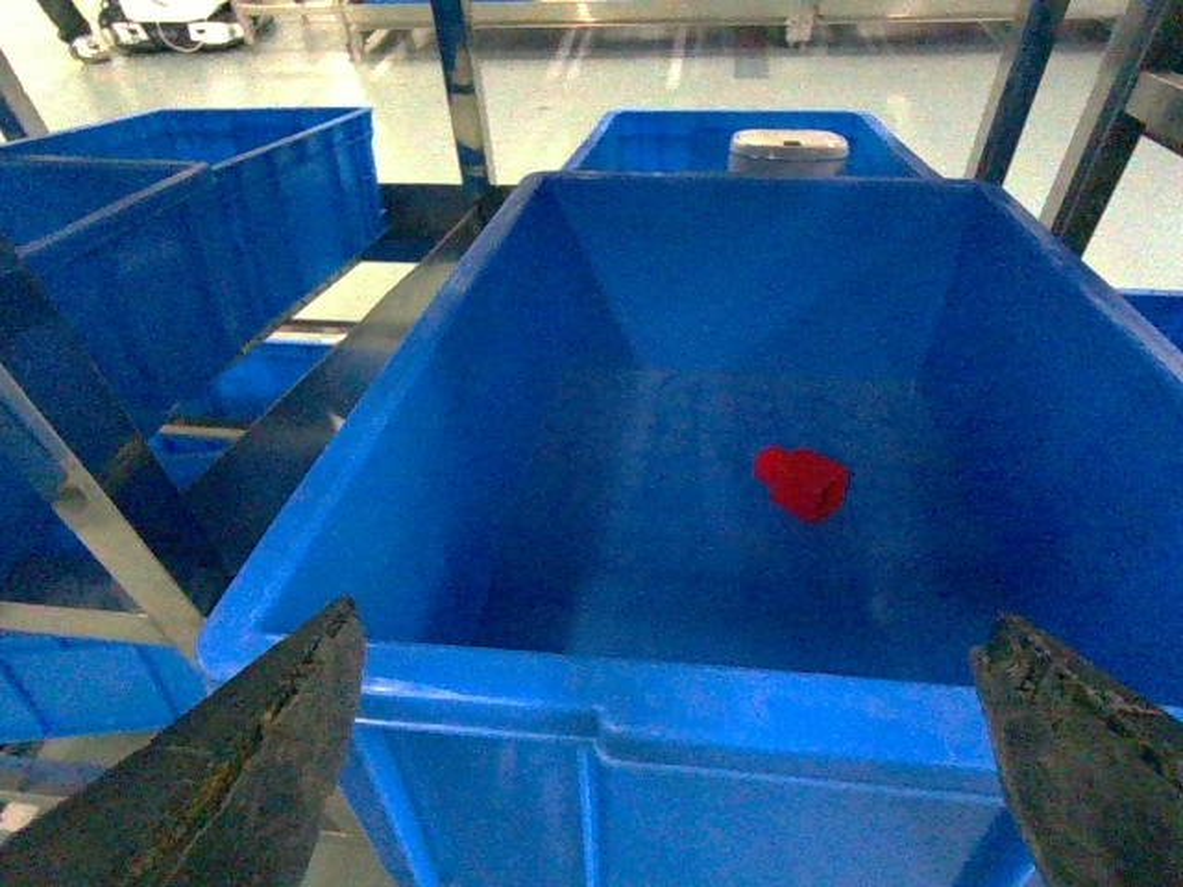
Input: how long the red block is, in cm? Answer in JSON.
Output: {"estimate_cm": 6.4}
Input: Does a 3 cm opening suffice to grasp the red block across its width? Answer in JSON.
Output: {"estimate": false}
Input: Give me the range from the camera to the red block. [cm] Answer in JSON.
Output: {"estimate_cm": 48.3}
